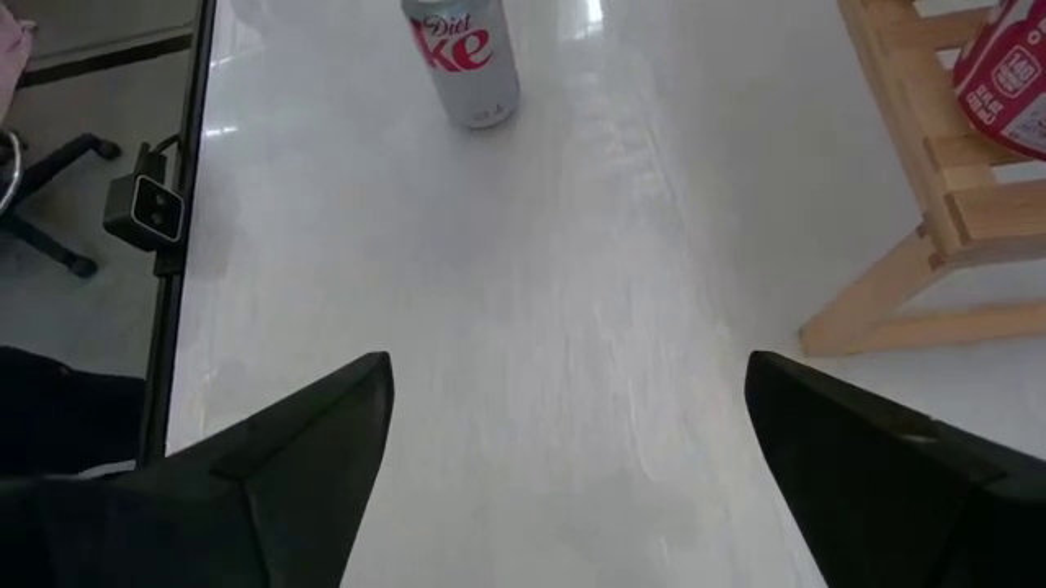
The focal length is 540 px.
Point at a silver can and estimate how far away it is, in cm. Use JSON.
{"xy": [466, 57], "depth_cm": 36.5}
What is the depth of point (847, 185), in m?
0.37
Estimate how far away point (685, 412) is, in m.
0.34
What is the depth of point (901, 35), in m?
0.21
